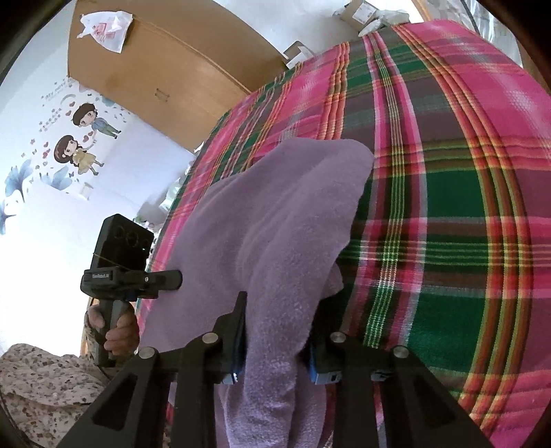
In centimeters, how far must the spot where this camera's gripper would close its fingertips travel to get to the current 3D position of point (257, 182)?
9.2

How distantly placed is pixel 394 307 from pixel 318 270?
4.7 cm

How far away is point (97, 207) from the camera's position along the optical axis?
102.0cm

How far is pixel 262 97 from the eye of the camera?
1.452ft

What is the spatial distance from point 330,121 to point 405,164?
115mm

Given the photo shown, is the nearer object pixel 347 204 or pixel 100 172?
pixel 347 204

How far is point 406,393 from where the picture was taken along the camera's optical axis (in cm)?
4.6

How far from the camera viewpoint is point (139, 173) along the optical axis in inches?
47.67

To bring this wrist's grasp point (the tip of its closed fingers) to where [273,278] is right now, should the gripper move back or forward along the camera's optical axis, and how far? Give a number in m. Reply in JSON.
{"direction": "back", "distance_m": 0.038}

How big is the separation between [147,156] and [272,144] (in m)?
1.415

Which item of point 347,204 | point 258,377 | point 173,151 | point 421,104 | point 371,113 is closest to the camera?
point 258,377

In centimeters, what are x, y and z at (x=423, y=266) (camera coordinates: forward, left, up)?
(8.8, -7.6, -1.3)

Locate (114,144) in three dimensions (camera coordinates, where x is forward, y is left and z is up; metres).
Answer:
(1.051, 1.115, 0.681)

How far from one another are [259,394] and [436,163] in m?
0.162

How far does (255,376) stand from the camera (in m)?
0.076

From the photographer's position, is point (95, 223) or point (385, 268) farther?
point (95, 223)

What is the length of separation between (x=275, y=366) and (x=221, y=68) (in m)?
1.096

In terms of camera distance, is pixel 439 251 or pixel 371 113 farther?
pixel 371 113

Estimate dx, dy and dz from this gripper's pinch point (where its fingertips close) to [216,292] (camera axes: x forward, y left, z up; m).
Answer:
(0.017, 0.043, 0.000)

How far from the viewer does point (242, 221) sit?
0.512 ft

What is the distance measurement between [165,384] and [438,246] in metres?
0.142

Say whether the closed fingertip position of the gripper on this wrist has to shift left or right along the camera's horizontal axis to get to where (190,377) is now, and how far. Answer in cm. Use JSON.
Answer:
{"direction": "left", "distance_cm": 2.9}

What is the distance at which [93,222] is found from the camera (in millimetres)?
1007

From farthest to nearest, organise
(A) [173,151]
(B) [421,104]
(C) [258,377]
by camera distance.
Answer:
1. (A) [173,151]
2. (B) [421,104]
3. (C) [258,377]

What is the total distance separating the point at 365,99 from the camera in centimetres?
17.3

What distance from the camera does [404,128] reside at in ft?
0.417

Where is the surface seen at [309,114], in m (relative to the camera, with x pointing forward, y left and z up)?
(0.235, -0.046, 0.165)
